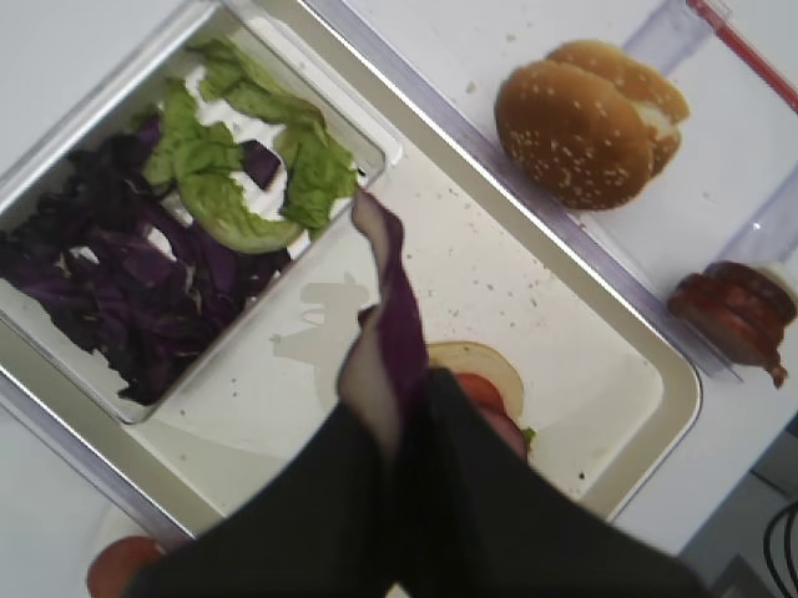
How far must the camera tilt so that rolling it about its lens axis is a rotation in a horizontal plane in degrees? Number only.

5

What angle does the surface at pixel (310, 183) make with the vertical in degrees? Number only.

70

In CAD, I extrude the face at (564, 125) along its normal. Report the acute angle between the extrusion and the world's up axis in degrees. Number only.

57

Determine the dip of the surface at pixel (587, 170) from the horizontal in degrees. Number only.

62

